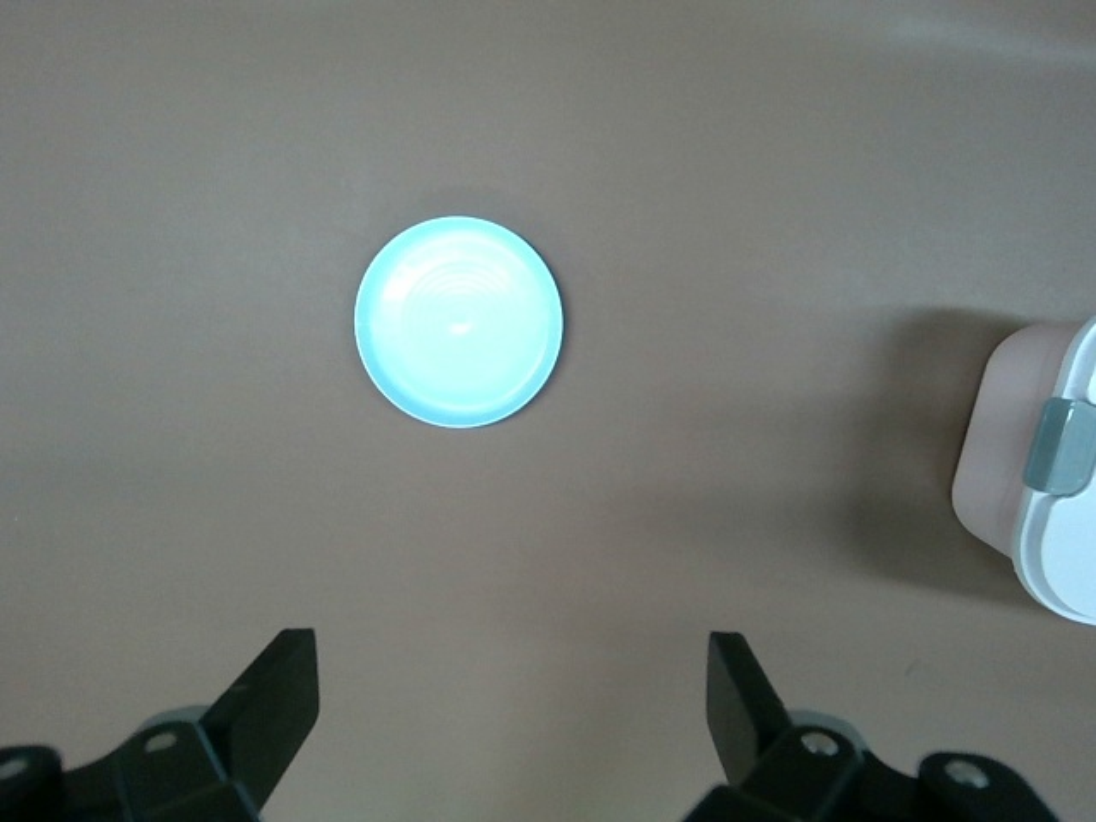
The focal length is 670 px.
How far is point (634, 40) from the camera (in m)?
0.57
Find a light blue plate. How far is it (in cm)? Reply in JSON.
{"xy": [458, 312], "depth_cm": 59.4}
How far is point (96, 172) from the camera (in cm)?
60.0
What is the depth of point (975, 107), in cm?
56.2
